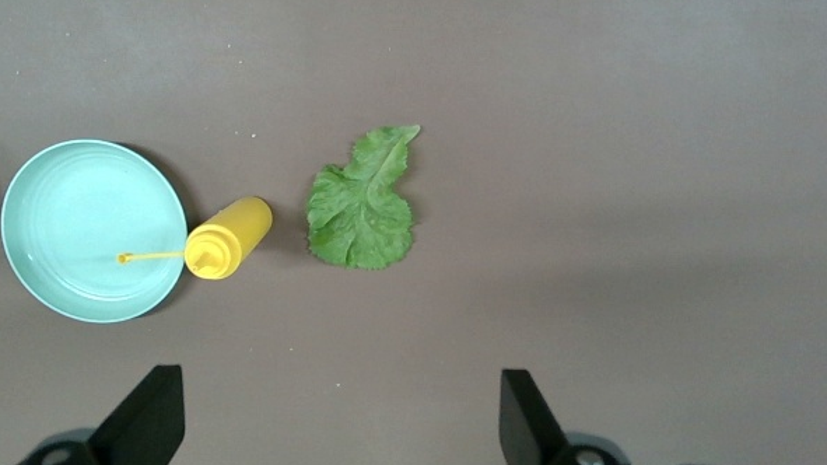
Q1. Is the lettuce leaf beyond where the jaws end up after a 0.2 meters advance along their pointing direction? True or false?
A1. true

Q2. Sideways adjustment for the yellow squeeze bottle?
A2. It's 0.114 meters left.

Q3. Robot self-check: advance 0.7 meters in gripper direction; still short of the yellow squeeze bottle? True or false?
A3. false

